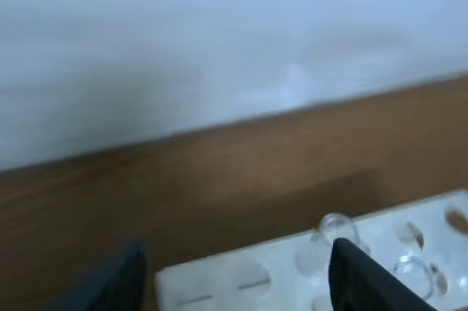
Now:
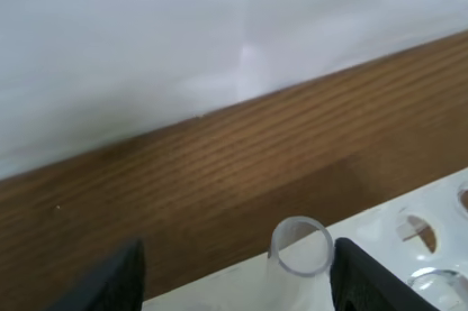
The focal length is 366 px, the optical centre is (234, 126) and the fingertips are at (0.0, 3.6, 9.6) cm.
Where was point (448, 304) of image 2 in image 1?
[427, 291]
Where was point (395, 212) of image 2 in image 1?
[397, 218]
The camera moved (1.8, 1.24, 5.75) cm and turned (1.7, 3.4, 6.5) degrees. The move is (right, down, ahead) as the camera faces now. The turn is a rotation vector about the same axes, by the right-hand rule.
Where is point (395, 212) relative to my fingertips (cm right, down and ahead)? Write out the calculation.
Match in image 1: (397, 218)
Lens distortion: small
Without the rotation = (397, 218) rotated by (-1.7, -3.4, -6.5) degrees = (382, 210)
Parallax in x = 382 - 395 = -13 px
Pixels from centre = 382 - 234 = 148 px
Depth = (focal length · move right - pixels from centre · move ahead) / parallax = (366 · 1.8 - 148 · 5.75) / (-13) = (658.8 - 851) / (-13) = -192.2 / (-13) = 14.8 cm
Right of the camera = (x - centre x) · depth / focal length = (395 - 234) · 14.8 / 366 = 6.5 cm
Down from the camera = (y - centre y) · depth / focal length = (212 - 126) · 14.8 / 366 = 3.5 cm
Offset = (right, down, depth) - fingertips = (6.5, 3.5, 14.8) - (0.0, 3.6, 9.6) = (6.5, -0.1, 5.2) cm
Is that point where the fingertips would close? no
